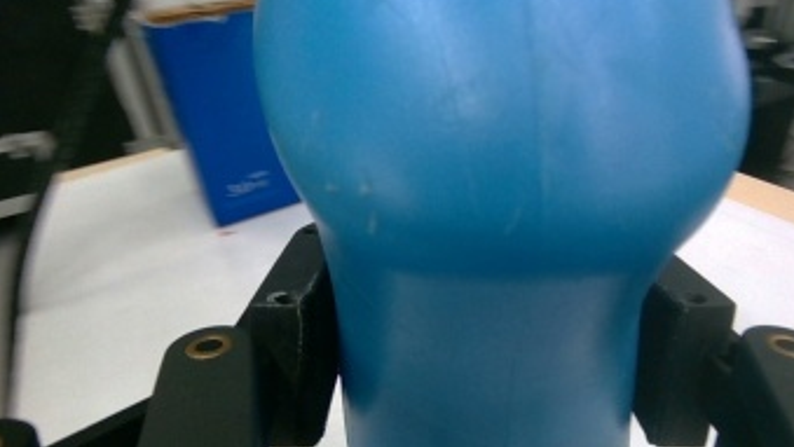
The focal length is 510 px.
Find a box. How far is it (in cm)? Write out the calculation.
Pixel: (200, 36)
Edge pixels: (195, 5), (243, 217)
Size in pixels = √((243 - 195)² + (217 - 5)²) = 217 px
Actual size ≈ 16.7 cm
Depth = focal length · actual size / size in pixels = 510 · 16.7 / 217 = 39.2 cm
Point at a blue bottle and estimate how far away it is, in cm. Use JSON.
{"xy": [504, 83], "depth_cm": 4.8}
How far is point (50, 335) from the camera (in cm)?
32.8
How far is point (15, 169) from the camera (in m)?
1.740
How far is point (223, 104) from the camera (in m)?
0.388
